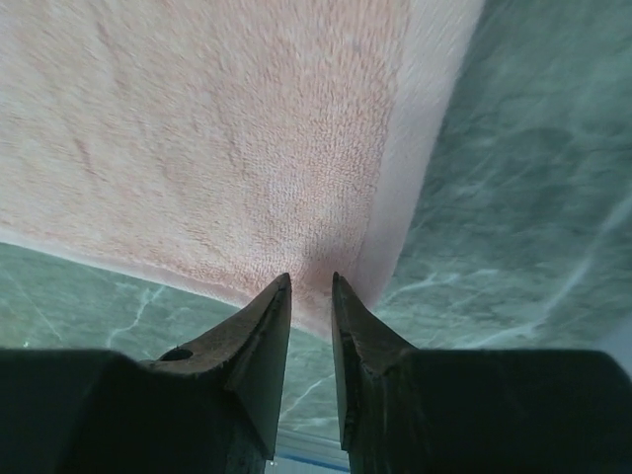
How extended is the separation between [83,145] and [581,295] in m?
0.208

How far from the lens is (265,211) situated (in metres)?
0.156

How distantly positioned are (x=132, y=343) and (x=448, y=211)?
234mm

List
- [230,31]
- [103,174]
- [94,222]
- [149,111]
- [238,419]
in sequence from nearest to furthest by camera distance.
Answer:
[238,419]
[230,31]
[149,111]
[103,174]
[94,222]

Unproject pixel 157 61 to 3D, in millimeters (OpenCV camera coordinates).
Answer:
(-51, -53, 118)

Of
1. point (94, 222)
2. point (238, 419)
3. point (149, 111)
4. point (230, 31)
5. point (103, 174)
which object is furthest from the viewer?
point (94, 222)

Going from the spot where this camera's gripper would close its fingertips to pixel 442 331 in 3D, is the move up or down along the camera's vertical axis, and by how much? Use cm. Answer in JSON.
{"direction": "down", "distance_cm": 3.0}

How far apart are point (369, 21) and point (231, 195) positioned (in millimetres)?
81

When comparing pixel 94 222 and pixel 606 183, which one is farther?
pixel 94 222

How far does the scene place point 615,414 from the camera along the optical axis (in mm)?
30

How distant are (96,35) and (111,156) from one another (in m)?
0.047

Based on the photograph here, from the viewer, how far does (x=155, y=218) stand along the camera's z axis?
6.71 inches

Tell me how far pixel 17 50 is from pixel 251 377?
12.7 centimetres

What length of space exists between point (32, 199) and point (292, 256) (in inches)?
4.80

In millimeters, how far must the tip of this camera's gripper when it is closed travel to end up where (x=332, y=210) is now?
29

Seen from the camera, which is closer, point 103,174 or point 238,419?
point 238,419

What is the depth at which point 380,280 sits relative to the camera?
175 millimetres

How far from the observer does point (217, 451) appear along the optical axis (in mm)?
67

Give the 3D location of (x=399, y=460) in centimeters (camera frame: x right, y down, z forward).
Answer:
(0.9, 2.7, 4.6)

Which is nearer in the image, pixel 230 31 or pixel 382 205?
pixel 230 31

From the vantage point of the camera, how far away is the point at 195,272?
7.62 inches

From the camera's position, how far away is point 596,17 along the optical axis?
0.303 feet

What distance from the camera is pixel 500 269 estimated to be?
0.158m

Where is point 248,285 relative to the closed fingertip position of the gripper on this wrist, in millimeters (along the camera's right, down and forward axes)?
(-32, 7, 45)

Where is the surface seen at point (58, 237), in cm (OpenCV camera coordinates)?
(-13.3, 0.1, 19.3)

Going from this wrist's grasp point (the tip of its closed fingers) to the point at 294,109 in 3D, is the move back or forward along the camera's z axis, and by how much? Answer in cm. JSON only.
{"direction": "back", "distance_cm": 2.8}

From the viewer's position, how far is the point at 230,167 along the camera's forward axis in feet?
0.467
